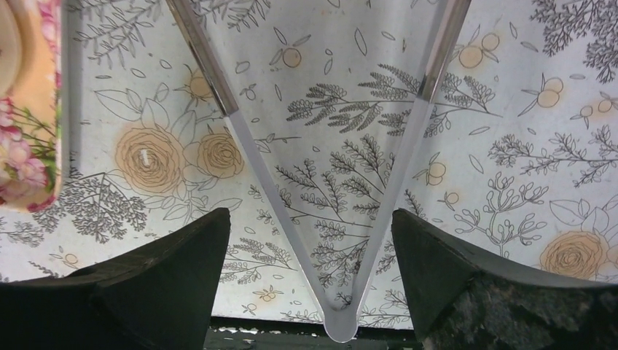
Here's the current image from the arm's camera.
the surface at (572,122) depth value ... 16.5cm
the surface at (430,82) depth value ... 16.0cm
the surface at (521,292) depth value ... 5.8cm
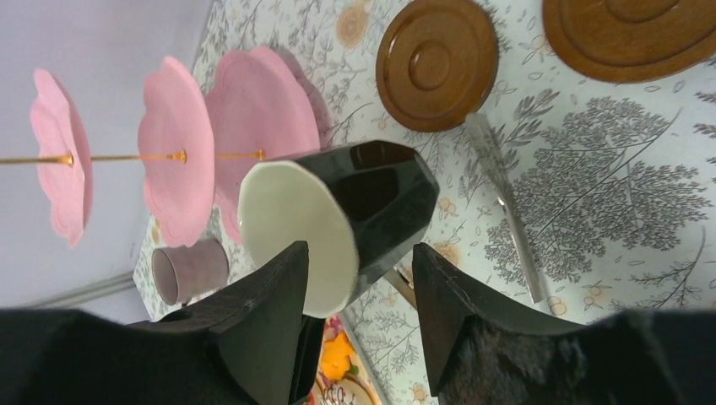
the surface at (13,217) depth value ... 60.1cm
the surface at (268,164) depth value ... 17.5cm
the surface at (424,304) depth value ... 12.1cm
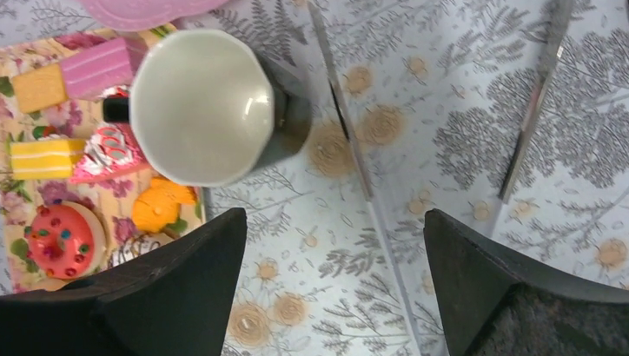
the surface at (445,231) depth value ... 12.0cm
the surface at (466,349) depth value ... 10.1cm
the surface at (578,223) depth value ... 25.6cm
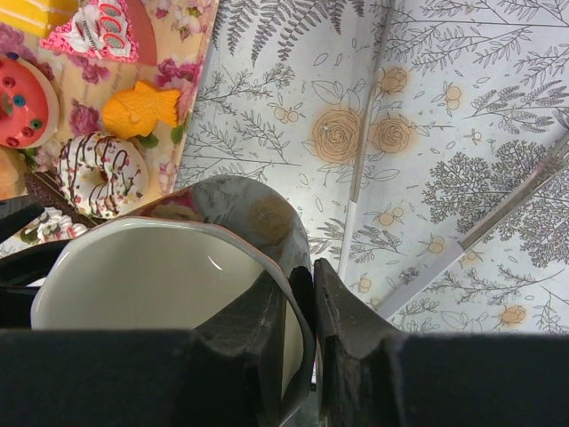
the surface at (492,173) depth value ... 28.7cm
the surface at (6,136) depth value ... 30.2cm
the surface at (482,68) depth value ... 26.8cm
